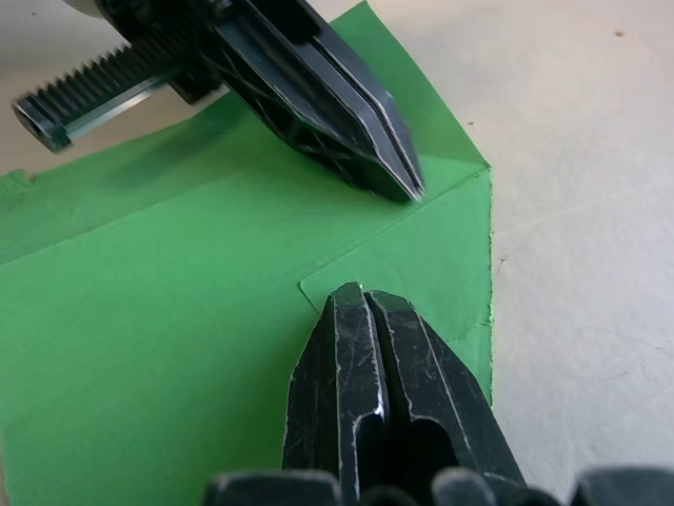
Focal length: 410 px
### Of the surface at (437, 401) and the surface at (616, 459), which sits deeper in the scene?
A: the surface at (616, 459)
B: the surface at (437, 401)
A: the surface at (616, 459)

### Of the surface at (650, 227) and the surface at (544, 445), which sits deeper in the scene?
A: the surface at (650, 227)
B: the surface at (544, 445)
A: the surface at (650, 227)

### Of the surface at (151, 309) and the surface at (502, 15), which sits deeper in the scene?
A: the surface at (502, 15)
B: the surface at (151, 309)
A: the surface at (502, 15)

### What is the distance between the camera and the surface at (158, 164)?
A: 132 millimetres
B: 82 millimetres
A: 132 millimetres

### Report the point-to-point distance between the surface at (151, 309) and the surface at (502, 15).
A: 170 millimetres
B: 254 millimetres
A: 170 millimetres

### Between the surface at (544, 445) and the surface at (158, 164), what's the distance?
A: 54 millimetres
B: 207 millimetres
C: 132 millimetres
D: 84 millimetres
C: 132 millimetres

